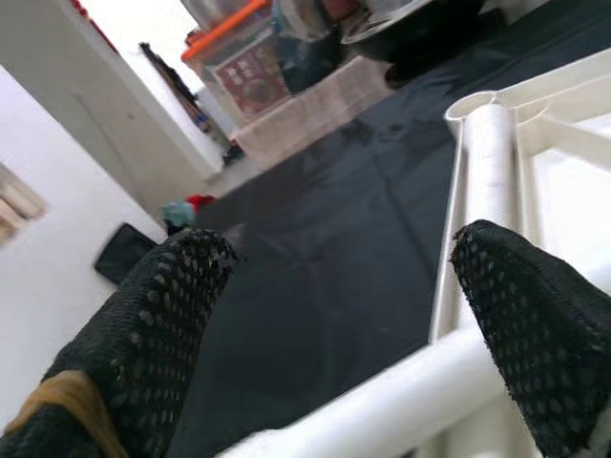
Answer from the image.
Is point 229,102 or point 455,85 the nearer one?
point 455,85
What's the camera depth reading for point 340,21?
110.8 centimeters
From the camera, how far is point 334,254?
41.7 centimeters
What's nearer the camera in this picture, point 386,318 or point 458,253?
point 458,253
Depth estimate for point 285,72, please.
111.0 centimeters
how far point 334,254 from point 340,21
93.7 centimeters
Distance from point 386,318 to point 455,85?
41.0 centimeters
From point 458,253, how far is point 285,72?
111.5 centimeters
